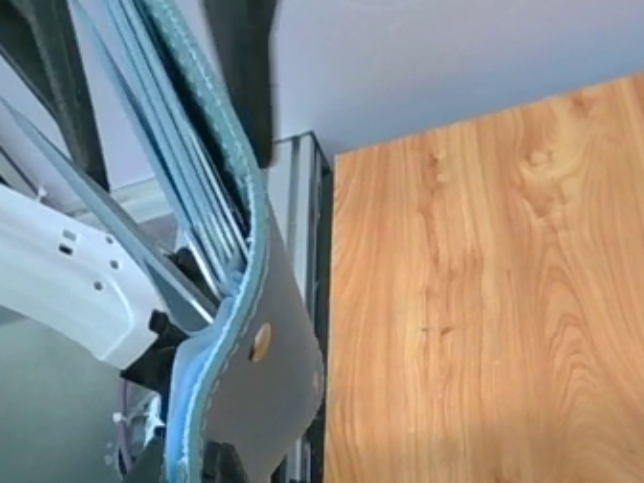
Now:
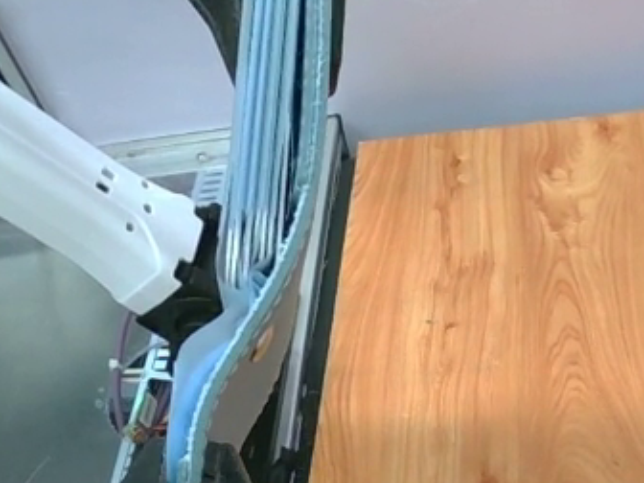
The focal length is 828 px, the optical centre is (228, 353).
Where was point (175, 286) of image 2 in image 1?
[152, 338]
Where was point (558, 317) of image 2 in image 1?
[555, 306]
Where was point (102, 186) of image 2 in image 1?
[65, 249]
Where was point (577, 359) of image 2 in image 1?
[579, 347]
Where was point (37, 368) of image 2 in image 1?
[46, 432]
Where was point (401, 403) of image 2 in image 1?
[406, 418]
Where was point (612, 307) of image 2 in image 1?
[609, 288]
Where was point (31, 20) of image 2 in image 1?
out of view
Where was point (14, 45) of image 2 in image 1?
out of view
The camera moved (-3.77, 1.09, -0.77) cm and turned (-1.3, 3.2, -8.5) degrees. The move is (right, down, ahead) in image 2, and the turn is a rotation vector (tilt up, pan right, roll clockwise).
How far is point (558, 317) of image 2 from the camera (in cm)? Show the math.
Match in image 1: (555, 306)
Lens distortion: small
Without the rotation = (555, 306) rotated by (1.3, -3.2, 8.5) degrees = (508, 333)
Disparity in x = 508 - 558 = -50 px
Pixels from centre = 508 - 228 = 280 px
Depth = (focal length * move right - pixels from centre * move ahead) / disparity = (828 * (-3.77) - 280 * (-0.77)) / (-50) = (-3121.56 - (-215.6)) / (-50) = -2905.96 / (-50) = 58.1 cm
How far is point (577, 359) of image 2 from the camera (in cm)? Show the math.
Match in image 1: (579, 347)
Lens distortion: small
Without the rotation = (579, 347) rotated by (1.3, -3.2, 8.5) degrees = (524, 376)
Disparity in x = 524 - 577 = -53 px
Pixels from centre = 524 - 228 = 296 px
Depth = (focal length * move right - pixels from centre * move ahead) / disparity = (828 * (-3.77) - 296 * (-0.77)) / (-53) = (-3121.56 - (-227.92)) / (-53) = -2893.64 / (-53) = 54.6 cm
